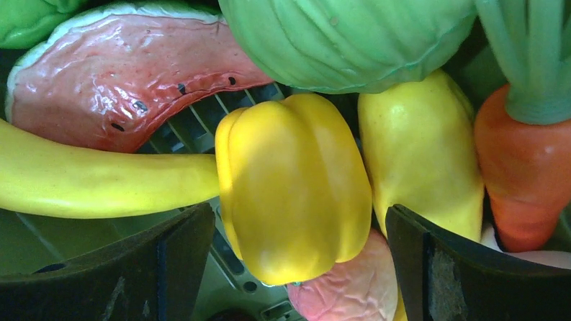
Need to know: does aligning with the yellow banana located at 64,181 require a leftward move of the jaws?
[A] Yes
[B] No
[A] Yes

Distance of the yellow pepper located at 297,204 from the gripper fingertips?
1.0 inches.

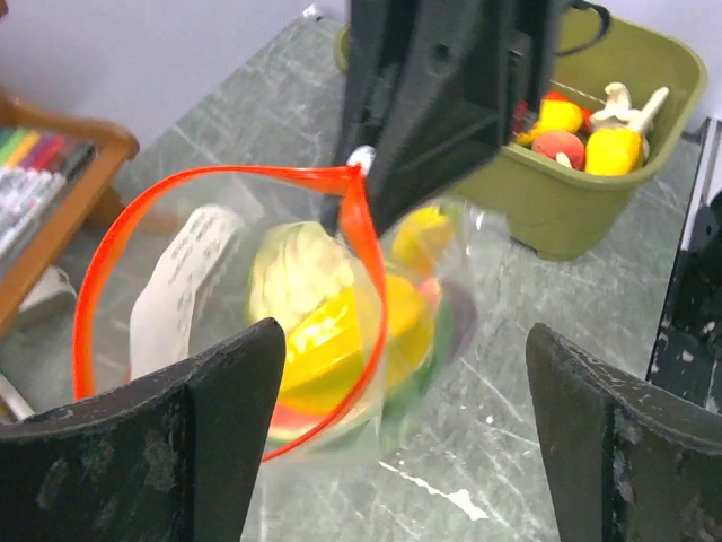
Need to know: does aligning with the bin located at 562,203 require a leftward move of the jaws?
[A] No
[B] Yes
[A] No

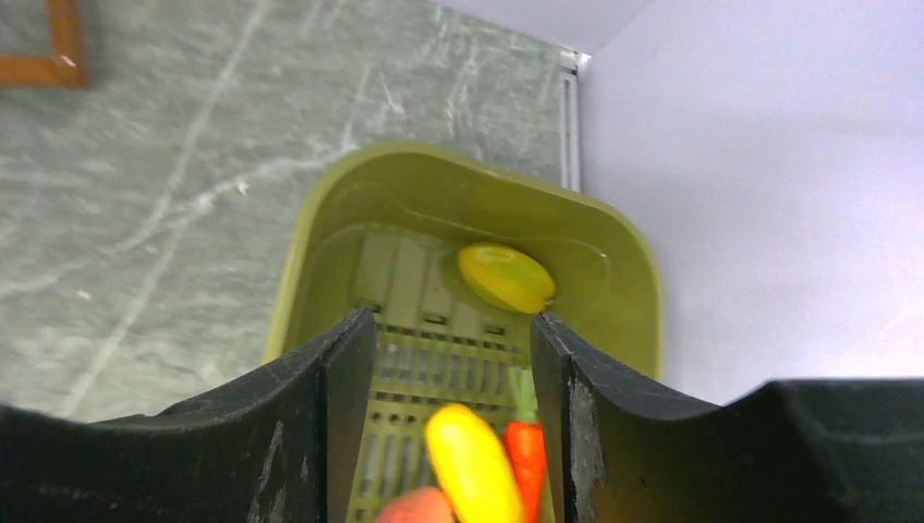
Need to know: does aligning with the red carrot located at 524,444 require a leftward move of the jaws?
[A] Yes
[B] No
[B] No

